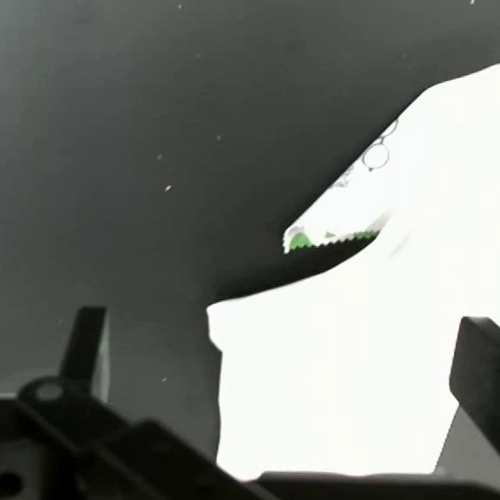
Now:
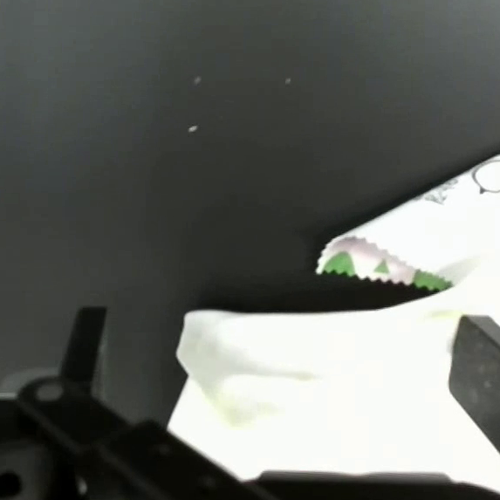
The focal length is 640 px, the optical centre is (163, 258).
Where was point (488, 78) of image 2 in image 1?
[350, 92]
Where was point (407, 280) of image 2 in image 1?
[349, 239]
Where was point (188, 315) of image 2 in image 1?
[209, 308]
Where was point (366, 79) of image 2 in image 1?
[268, 120]
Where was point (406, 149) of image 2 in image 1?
[313, 154]
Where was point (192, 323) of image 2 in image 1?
[211, 315]
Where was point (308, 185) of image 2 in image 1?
[256, 198]
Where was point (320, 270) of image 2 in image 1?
[287, 250]
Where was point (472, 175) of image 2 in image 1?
[362, 160]
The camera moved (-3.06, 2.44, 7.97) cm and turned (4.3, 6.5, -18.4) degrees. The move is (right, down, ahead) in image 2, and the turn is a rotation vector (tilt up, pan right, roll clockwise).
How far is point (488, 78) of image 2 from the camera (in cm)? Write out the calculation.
Same point in image 1: (350, 92)
Lens distortion: small
Without the rotation = (350, 92) rotated by (-4.3, -6.5, 18.4) degrees = (306, 199)
Disparity in x = 306 − 488 = -182 px
Pixels from centre = 306 − 163 = 143 px
Depth = (focal length × move right − pixels from centre × move ahead) ÷ disparity = (640 × (-3.06) − 143 × 7.97) ÷ (-182) = (-1958.4 − 1139.71) ÷ (-182) = -3098.11 ÷ (-182) = 17.0 cm
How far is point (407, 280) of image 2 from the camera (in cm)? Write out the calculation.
Same point in image 1: (349, 239)
Lens distortion: small
Without the rotation = (349, 239) rotated by (-4.3, -6.5, 18.4) degrees = (263, 333)
Disparity in x = 263 − 407 = -144 px
Pixels from centre = 263 − 163 = 100 px
Depth = (focal length × move right − pixels from centre × move ahead) ÷ disparity = (640 × (-3.06) − 100 × 7.97) ÷ (-144) = (-1958.4 − 797) ÷ (-144) = -2755.4 ÷ (-144) = 19.1 cm
